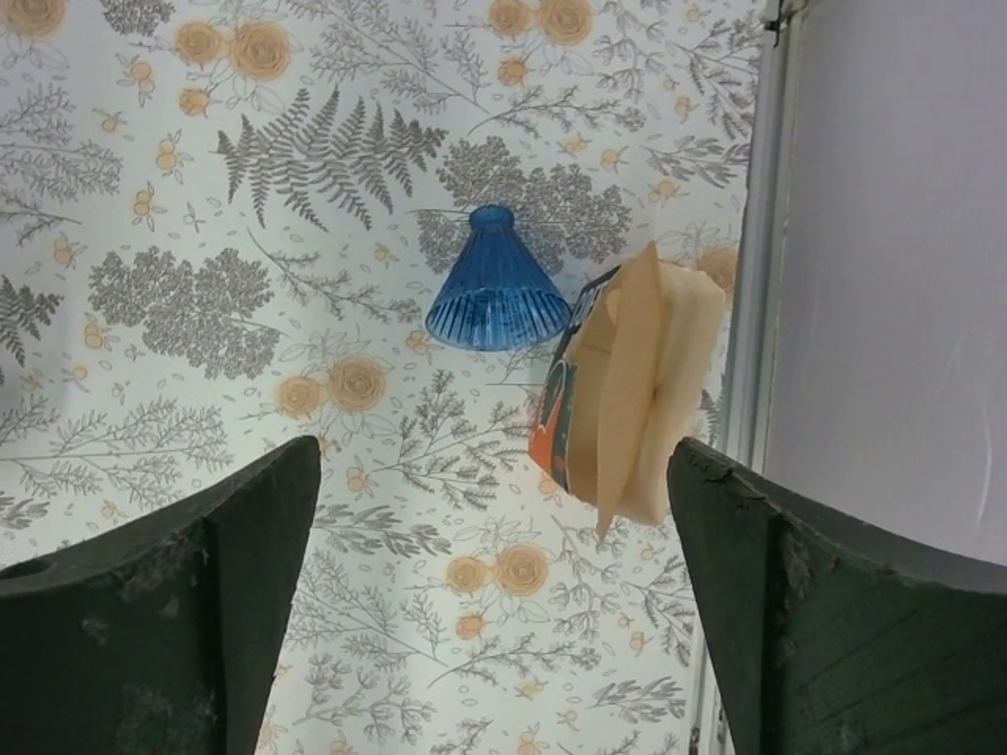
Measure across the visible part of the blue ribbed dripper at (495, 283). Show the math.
True span ≈ 8.2 cm
Edge pixels: (453, 266), (571, 315)
Span in pixels = √((571 - 453)² + (315 - 266)²) = 128 px
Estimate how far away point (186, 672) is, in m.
0.09
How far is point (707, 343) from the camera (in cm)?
32.9
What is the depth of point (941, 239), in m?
0.35
